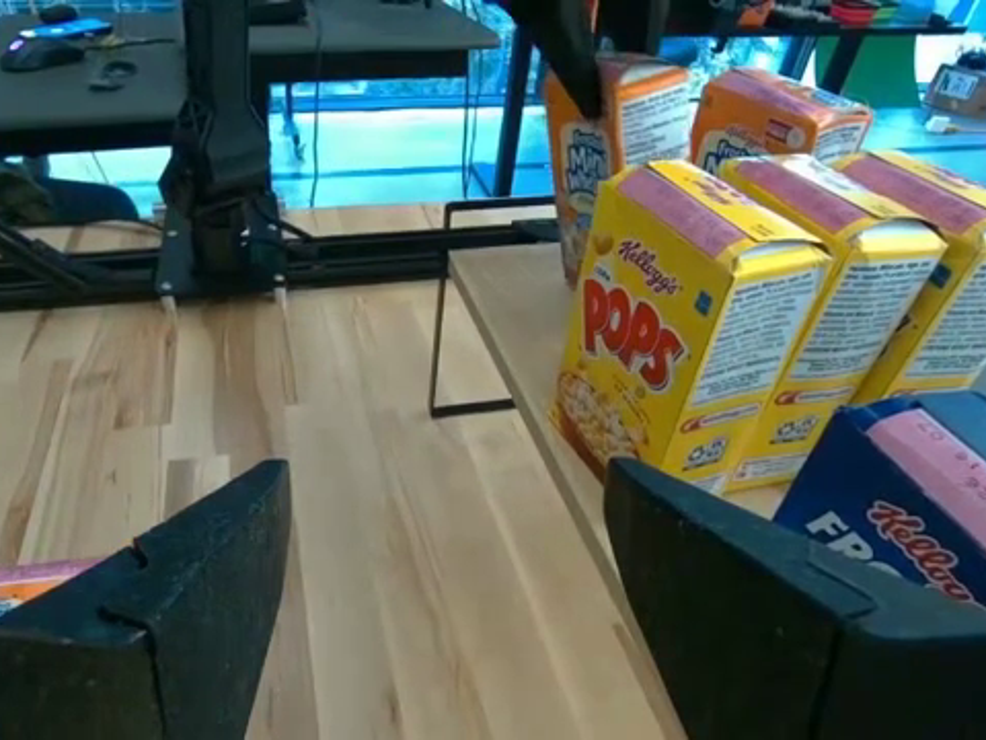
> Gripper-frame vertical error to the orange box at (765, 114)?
6.0cm up
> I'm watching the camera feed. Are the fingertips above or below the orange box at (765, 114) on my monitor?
below
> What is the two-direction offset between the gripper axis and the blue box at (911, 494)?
9.4cm right and 1.5cm down
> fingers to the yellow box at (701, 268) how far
14.3cm
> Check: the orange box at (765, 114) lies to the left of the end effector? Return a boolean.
false
